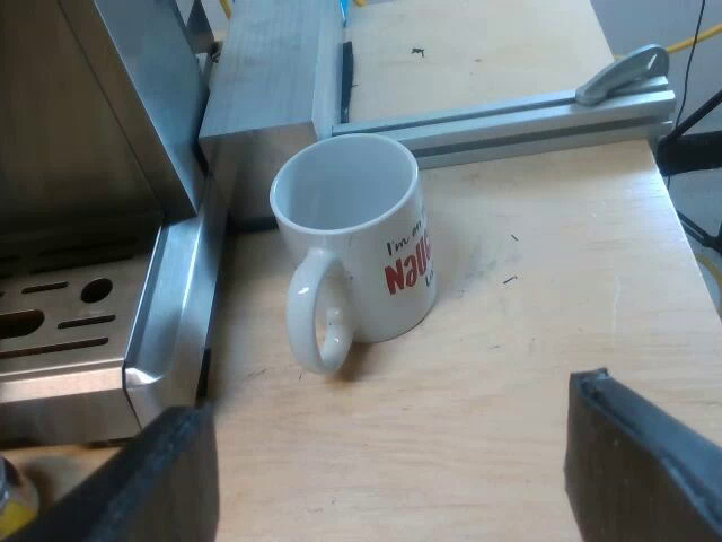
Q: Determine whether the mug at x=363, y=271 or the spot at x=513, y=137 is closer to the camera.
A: the mug at x=363, y=271
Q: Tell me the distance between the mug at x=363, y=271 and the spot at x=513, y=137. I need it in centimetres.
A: 19.4 centimetres
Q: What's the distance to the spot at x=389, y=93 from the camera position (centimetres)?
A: 58.2 centimetres
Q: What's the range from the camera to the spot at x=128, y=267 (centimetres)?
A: 41.2 centimetres
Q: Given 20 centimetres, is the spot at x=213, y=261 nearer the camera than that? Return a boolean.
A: false
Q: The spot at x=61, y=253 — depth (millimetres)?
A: 431 millimetres
